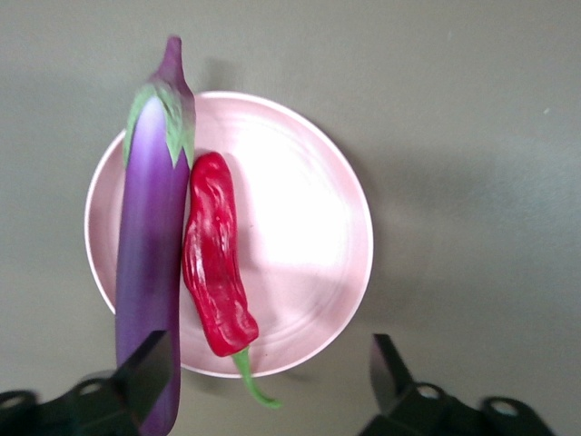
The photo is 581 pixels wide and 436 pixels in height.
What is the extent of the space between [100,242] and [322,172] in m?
0.165

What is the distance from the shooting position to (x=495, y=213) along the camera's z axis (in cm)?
24.2

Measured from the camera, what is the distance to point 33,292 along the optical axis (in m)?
0.291

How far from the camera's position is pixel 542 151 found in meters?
0.231

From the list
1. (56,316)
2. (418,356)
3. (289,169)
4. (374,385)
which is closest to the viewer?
(374,385)

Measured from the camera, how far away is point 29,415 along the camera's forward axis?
0.096m

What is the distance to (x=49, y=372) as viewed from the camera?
30.6cm

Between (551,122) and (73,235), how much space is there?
0.355 meters

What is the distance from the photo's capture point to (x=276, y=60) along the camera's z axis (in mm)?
236

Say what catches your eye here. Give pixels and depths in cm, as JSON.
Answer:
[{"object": "red chili pepper", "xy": [213, 263], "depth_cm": 22.5}, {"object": "purple eggplant", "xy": [150, 236], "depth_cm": 20.2}]

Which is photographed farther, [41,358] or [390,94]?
[41,358]

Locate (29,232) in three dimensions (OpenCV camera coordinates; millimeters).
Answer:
(-212, 8, 280)

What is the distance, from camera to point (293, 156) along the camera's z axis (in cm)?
24.0

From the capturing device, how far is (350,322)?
0.270 m

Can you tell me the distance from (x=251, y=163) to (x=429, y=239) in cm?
13.8

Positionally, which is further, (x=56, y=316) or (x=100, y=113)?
(x=56, y=316)

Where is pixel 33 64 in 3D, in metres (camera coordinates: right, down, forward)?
(-0.188, -0.114, 0.253)

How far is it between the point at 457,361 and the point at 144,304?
0.753 ft
